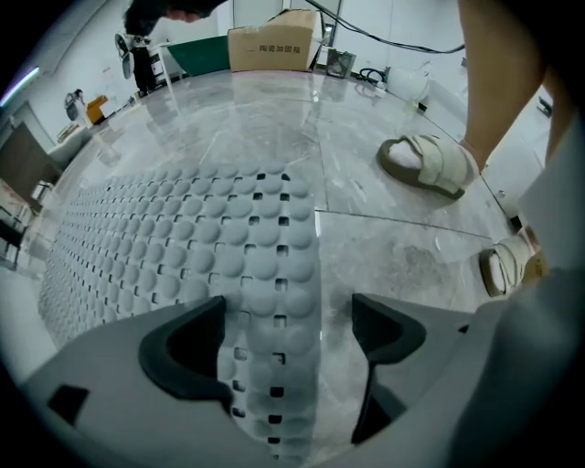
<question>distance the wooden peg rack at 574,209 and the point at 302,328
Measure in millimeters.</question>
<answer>No wooden peg rack in this image</answer>
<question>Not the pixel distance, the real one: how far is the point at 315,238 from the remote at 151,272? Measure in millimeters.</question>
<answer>No remote in view</answer>
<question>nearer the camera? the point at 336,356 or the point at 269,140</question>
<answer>The point at 336,356</answer>
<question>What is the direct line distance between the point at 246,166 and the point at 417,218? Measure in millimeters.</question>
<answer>About 245 mm</answer>
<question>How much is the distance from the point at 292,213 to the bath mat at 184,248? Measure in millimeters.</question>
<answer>About 110 mm</answer>
